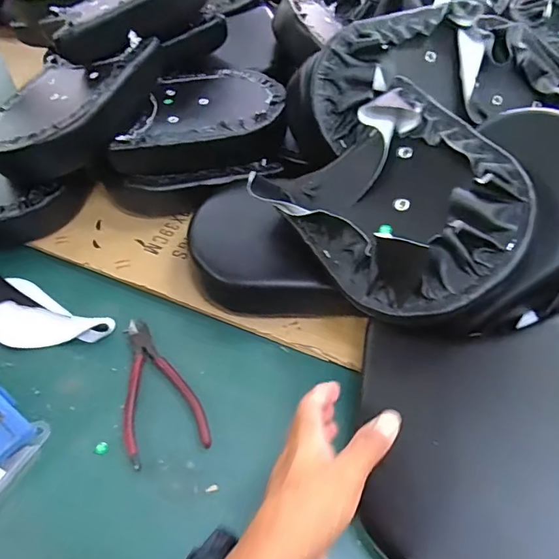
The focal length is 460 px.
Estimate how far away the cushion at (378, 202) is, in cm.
39.1
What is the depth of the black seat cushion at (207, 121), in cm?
59.3
